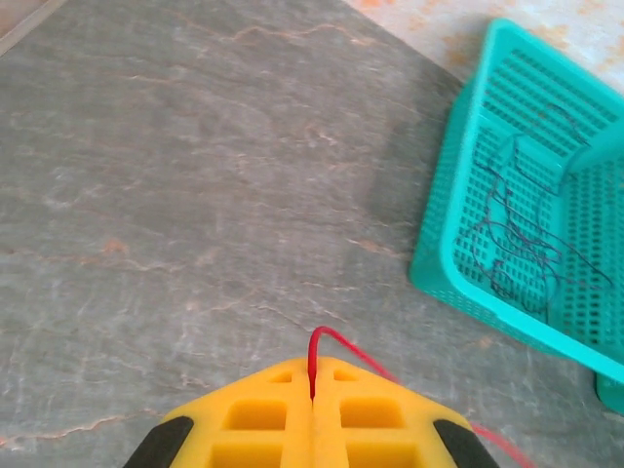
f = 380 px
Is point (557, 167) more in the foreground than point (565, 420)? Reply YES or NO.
NO
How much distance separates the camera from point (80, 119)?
roughly 34.1 centimeters
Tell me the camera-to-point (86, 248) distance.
roughly 30.9 centimeters
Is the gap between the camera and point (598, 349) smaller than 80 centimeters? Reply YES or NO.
YES
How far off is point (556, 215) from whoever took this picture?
roughly 50.7 centimeters
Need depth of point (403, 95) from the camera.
roughly 49.0 centimeters
